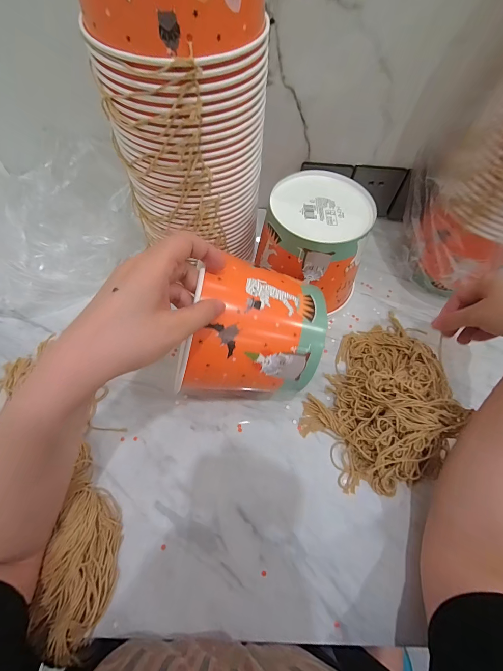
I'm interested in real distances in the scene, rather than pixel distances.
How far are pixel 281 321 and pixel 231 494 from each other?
0.207 meters

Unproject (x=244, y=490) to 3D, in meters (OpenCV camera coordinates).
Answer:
(-0.008, 0.177, 0.351)

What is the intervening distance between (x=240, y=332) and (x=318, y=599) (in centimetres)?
28.0

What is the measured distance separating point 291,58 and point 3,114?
1.479 feet

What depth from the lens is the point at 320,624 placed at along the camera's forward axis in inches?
11.75

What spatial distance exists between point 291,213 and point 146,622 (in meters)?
0.459

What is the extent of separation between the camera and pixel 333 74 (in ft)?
1.299

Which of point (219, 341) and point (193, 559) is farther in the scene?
point (193, 559)

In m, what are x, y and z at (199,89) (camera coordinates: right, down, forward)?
(-0.042, -0.201, 0.251)

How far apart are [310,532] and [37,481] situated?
27.0 centimetres

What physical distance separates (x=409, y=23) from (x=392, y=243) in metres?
0.284

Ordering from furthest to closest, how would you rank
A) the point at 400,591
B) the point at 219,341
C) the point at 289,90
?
the point at 289,90, the point at 400,591, the point at 219,341

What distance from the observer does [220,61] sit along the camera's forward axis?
242mm

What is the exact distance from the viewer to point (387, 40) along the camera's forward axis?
0.364m

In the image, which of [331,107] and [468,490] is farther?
[331,107]

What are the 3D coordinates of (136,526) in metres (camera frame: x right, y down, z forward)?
(-0.124, 0.206, 0.330)

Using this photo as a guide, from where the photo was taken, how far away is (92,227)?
17.19 inches

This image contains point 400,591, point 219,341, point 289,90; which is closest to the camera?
point 219,341

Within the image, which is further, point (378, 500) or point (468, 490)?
point (378, 500)

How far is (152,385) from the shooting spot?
408 millimetres

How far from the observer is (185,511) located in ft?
1.106

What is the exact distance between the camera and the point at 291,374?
0.320 meters

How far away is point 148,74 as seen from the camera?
0.239 meters
